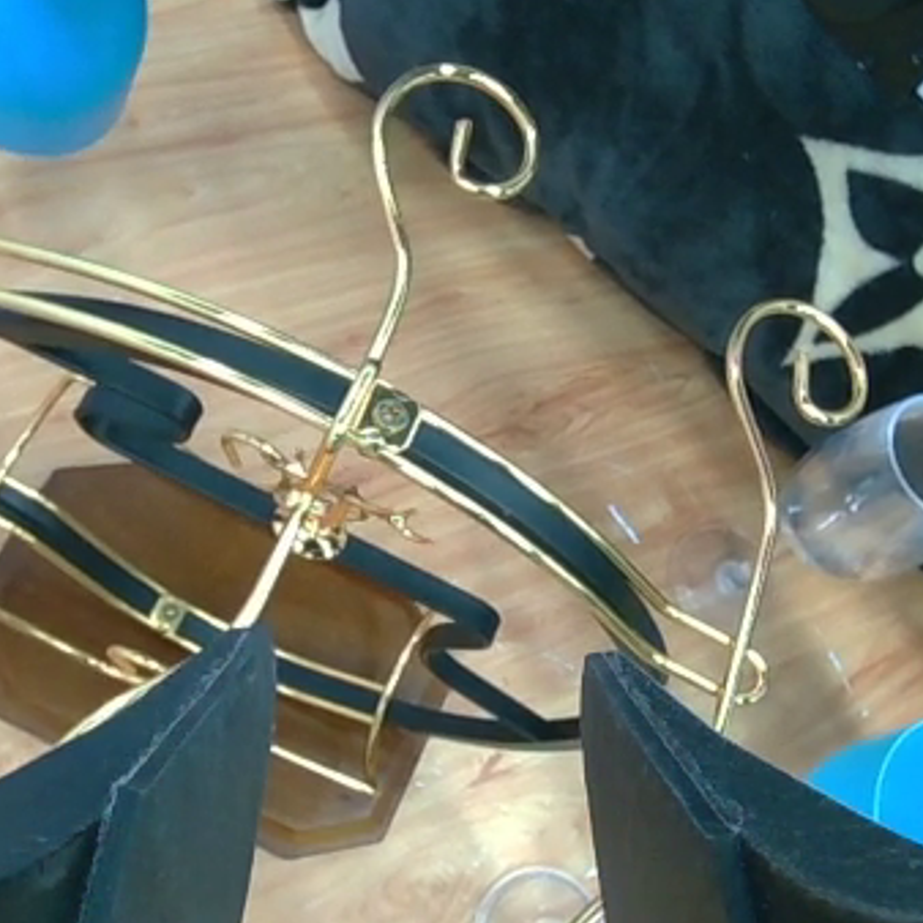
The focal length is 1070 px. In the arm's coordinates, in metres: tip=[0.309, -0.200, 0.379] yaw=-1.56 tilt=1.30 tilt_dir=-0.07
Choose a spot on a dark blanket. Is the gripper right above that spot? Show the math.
Dark blanket: at (727, 165)
Spot straight below the gripper: (219, 889)
Offset right in the picture ≈ 0.189 m
Offset up in the picture ≈ 0.313 m
Picture right, in the arm's axes = (cos(yaw), sin(yaw)) = (cos(-1.56), sin(-1.56)) = (0.011, -1.000)
Picture up, in the arm's axes = (-sin(yaw), cos(yaw)) = (1.000, 0.011)
Move = offset right * picture right + offset up * picture up = 0.189 * (0.011, -1.000) + 0.313 * (1.000, 0.011) = (0.315, -0.186) m
Goal = tip + move = (0.309, -0.200) + (0.315, -0.186) = (0.624, -0.386) m
Distance to move = sqrt(0.315^2 + (-0.186)^2) = 0.366 m
Lined up (within 0.02 m)? 0.366 >= 0.02, so no
